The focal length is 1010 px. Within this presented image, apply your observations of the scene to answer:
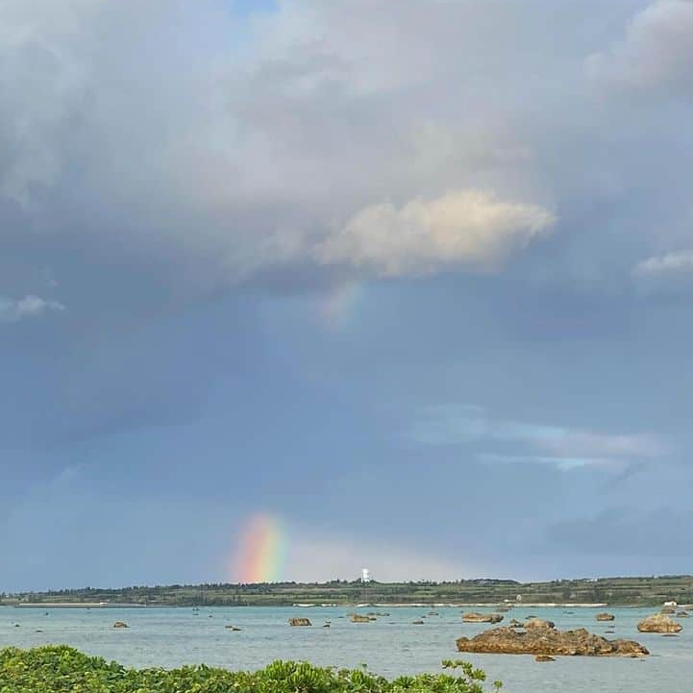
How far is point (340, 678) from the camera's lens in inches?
624

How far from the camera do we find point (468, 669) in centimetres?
1685

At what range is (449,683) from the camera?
616 inches

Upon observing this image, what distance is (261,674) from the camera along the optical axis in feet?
53.2

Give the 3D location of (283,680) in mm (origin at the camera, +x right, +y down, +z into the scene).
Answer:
(-987, 5226, 15376)

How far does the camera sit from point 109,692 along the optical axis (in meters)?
13.0

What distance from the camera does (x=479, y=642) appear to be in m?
77.4

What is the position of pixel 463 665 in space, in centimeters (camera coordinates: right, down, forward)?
(198, 541, 1682)

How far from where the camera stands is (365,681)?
15800 mm

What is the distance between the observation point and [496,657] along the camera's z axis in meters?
70.5

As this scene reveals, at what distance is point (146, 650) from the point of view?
7601 centimetres

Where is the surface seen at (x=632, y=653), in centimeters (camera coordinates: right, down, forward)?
(2026, 2177, 7110)

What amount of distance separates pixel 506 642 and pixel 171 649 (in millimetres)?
25904
